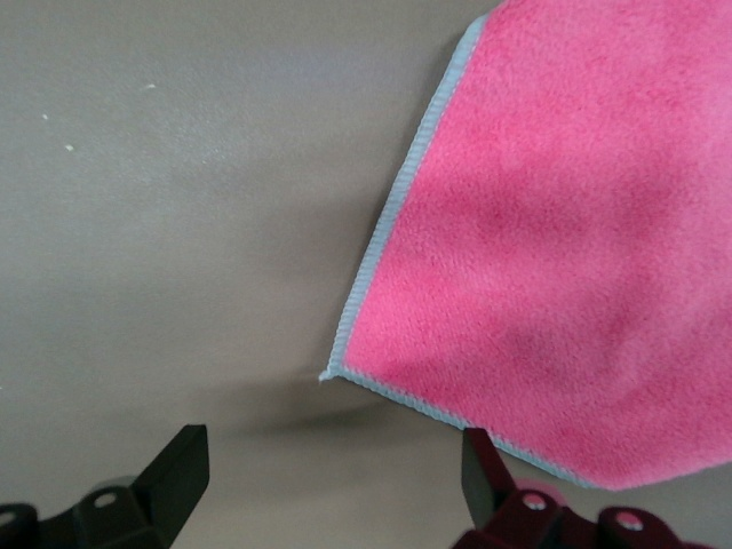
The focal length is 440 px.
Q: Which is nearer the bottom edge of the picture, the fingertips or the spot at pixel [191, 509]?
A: The spot at pixel [191, 509]
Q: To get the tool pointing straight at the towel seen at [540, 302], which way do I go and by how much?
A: Right: 79 millimeters / up: 48 millimeters
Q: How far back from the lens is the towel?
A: 176 millimeters
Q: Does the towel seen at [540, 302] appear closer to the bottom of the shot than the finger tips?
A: No
